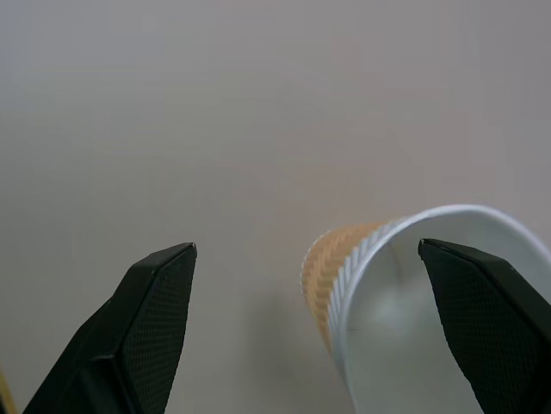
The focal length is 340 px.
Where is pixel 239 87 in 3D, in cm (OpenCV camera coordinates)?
(-1.6, -5.9, 16.7)

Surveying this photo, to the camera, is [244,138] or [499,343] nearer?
[499,343]

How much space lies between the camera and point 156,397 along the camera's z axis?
0.225ft

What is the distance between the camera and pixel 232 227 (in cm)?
16.4

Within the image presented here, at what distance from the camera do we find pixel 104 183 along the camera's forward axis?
0.516 feet

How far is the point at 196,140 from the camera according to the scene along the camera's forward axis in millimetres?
164

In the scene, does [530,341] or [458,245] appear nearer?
[530,341]

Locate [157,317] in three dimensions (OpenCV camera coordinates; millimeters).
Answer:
(-24, 23, 71)

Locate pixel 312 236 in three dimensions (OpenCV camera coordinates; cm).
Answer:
(2.0, 1.4, 17.1)

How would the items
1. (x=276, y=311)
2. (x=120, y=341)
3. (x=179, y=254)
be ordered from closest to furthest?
(x=120, y=341), (x=179, y=254), (x=276, y=311)

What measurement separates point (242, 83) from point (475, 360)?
0.145m

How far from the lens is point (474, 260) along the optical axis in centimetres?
7.7

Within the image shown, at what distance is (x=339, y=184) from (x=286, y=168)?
29 mm

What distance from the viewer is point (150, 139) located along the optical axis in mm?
160

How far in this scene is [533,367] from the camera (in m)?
0.060

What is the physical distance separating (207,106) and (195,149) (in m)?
0.022

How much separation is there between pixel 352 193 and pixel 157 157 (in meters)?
0.098

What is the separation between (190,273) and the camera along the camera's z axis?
0.317 ft

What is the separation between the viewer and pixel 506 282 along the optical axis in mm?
69

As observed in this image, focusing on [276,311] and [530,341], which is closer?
[530,341]

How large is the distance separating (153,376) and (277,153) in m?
0.122

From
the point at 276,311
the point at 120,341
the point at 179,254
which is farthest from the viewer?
the point at 276,311
